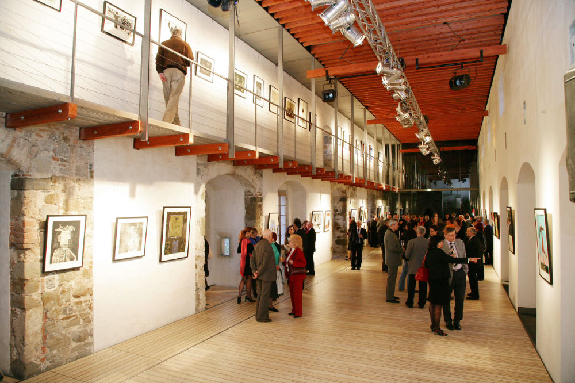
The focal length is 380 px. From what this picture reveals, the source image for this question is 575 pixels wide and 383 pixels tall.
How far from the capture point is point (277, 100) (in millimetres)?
11875

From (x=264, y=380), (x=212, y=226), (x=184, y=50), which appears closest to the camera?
(x=264, y=380)

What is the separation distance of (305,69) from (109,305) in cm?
942

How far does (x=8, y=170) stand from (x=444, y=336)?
6.99m

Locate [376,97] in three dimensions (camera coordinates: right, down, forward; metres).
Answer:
(3.43, -3.61, 14.61)

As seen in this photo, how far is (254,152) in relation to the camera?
312 inches

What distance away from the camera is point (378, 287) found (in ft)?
33.5

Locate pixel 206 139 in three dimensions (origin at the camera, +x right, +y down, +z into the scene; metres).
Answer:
(-1.44, -0.92, 6.72)

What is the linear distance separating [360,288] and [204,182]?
5.05 meters

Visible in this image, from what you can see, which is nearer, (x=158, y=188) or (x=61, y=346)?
(x=61, y=346)

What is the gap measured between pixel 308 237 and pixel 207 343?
5.72 meters

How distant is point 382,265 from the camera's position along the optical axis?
13211 millimetres

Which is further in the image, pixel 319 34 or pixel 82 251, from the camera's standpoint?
pixel 319 34

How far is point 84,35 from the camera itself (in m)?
5.70

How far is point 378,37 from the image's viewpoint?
7.95m

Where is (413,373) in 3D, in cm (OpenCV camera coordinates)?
(165, 239, 499)

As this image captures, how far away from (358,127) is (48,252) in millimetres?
17929

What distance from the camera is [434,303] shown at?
6324mm

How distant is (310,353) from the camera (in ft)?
18.6

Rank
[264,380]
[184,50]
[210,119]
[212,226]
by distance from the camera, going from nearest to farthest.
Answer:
[264,380]
[184,50]
[210,119]
[212,226]

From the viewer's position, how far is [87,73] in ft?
18.8

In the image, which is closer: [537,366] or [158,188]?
[537,366]

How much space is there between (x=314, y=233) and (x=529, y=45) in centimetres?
727
